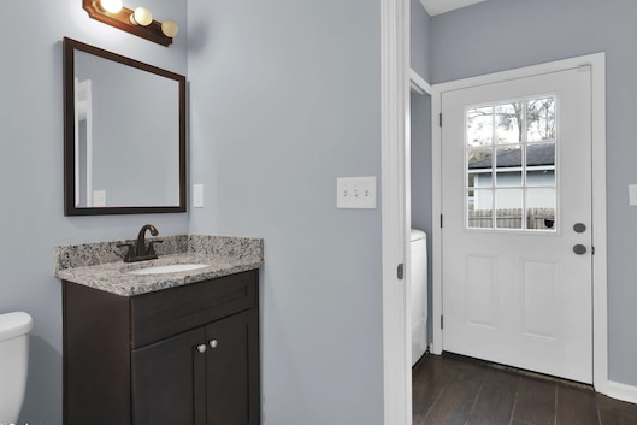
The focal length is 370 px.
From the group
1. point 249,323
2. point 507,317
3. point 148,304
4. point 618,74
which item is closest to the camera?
point 148,304

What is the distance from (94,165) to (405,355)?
58.5 inches

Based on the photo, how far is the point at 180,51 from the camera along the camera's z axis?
1884 millimetres

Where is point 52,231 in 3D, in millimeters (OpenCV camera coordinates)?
(-1057, 76, 1412)

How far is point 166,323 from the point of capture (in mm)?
1263

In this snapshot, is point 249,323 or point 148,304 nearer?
point 148,304

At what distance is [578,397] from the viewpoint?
7.46 ft

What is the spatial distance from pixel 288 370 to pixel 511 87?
7.47 feet

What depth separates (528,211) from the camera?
2.54 m

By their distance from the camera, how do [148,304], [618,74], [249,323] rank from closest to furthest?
[148,304]
[249,323]
[618,74]

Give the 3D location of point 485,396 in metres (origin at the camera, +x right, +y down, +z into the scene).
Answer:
(0.96, 1.06, 2.27)

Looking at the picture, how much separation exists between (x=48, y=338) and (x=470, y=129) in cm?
272

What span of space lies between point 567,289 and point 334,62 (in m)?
2.06

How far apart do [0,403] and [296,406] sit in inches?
41.3

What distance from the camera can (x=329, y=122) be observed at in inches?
59.5

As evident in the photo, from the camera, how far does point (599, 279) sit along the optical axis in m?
2.32

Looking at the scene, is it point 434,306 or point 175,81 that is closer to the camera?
point 175,81

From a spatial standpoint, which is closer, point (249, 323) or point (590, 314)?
point (249, 323)

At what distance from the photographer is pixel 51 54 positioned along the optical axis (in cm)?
138

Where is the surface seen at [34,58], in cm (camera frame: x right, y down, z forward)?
(-109, -59, 133)

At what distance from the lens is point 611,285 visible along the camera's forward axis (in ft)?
7.53

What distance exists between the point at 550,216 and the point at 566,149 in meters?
0.42

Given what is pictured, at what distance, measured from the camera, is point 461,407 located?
2.15 meters
